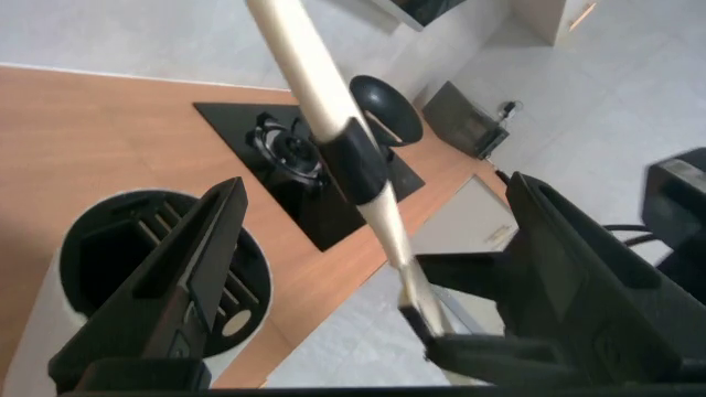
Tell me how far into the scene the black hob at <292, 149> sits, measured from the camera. I'd say 0.778 meters.
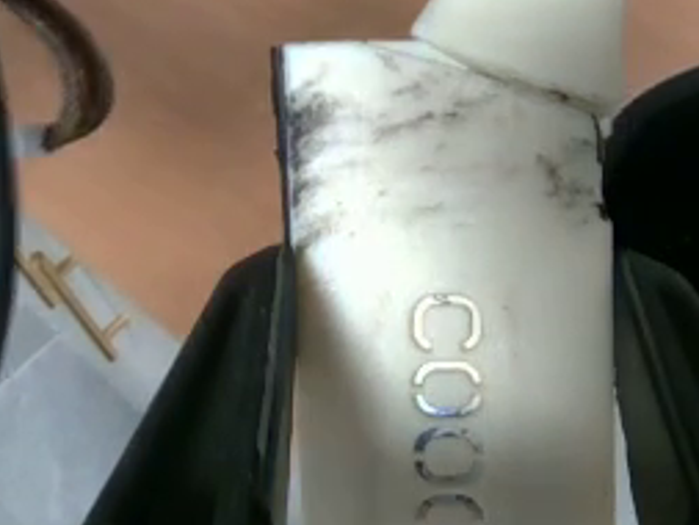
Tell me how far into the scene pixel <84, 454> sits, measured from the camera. I'd say 1.359 meters.
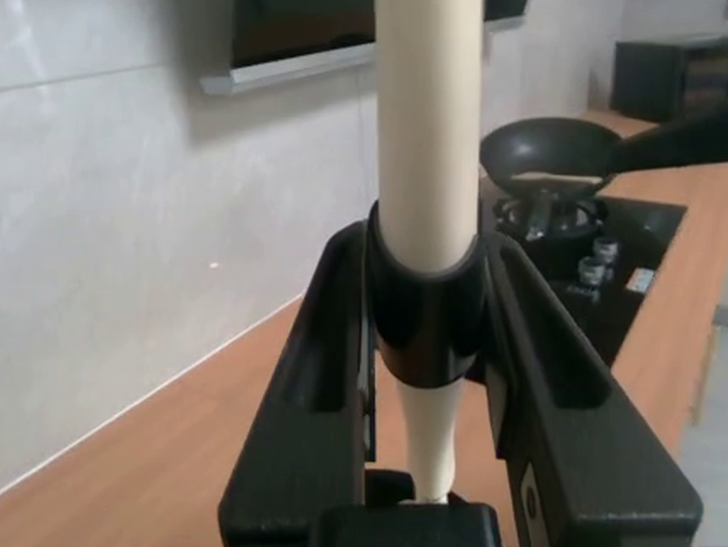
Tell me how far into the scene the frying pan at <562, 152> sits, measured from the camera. I'd say 1.106 meters.
